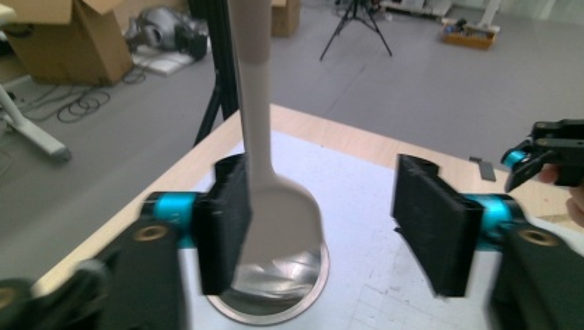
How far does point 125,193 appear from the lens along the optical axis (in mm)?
1246

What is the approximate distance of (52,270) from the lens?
1.166 feet

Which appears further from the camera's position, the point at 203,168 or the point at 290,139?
the point at 290,139

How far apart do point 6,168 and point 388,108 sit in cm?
194.7

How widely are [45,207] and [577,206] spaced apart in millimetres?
1532

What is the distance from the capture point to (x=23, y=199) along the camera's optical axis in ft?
3.983

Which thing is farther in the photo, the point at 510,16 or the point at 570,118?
the point at 510,16

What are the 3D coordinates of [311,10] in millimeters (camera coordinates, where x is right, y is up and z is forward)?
(208, 1644, 3209)

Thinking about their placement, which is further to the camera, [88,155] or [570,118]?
[570,118]

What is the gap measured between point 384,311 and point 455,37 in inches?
114.19

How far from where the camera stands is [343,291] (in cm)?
32.8

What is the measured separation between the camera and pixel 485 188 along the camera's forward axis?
0.467m

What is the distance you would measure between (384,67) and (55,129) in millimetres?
2092

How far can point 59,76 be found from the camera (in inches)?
73.21

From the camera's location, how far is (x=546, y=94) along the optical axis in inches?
78.96

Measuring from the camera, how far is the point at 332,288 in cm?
33.0

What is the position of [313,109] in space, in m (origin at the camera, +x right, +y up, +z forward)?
(0.124, 0.328, 1.804)

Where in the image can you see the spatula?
(279,220)
